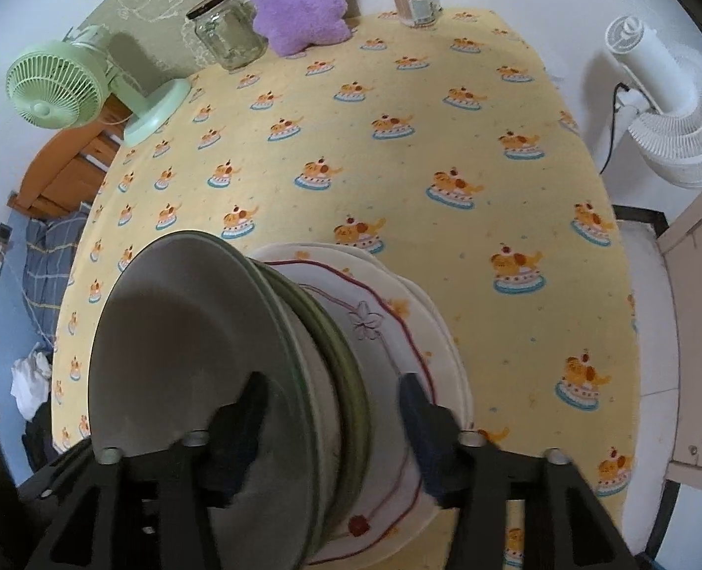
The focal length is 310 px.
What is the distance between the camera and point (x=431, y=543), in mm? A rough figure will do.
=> Roughly 139 mm from the viewpoint.
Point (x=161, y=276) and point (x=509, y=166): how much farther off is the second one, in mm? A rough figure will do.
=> 105 mm more distance.
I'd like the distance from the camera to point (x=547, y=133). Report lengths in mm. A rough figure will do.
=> Point (x=547, y=133) sits about 207 mm away.
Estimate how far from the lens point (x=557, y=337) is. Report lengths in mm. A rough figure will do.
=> Maybe 162 mm.
